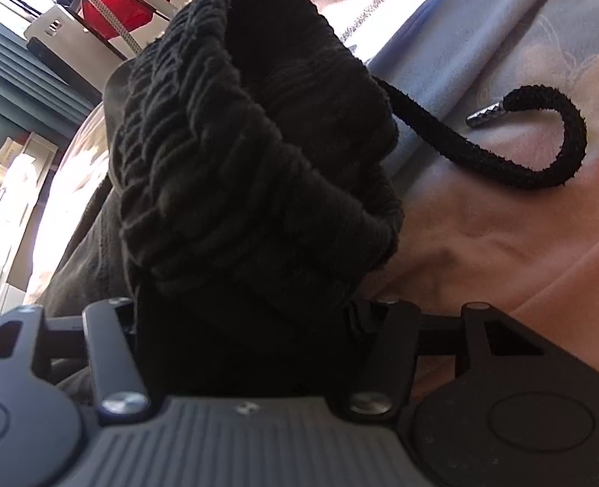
Which one is less deep in the scene, the gathered elastic waistband near (237, 127) or the drawstring near (533, 177)? Tell me briefly. -> That would be the gathered elastic waistband.
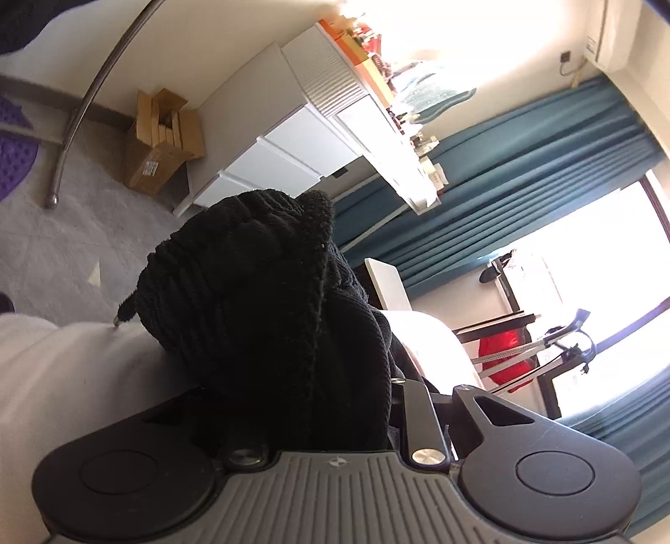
Which one is less deep in the scene, the point at (544, 422) or the point at (525, 227)? Tell me briefly. -> That would be the point at (544, 422).
